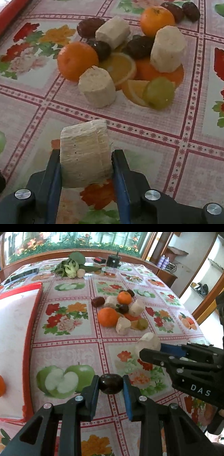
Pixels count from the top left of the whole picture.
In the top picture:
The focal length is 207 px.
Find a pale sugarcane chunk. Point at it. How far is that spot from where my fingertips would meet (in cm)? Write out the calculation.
Where the fingertips would meet: at (87, 158), depth ≈ 12.9 cm
Pale sugarcane chunk: at (85, 152), depth ≈ 10.5 cm
Ahead = object depth − fingertip depth = 10.5 − 12.9 = -2.4 cm
Right of the fingertips ≈ -0.1 cm
Down from the fingertips ≈ -1.0 cm
Straight-line distance = √(ahead² + right² + down²) = √((-2.4)² + (-0.1)² + (-1.0)²) = 2.6 cm
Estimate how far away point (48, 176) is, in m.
0.091
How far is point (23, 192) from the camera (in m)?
0.078
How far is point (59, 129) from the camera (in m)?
0.167
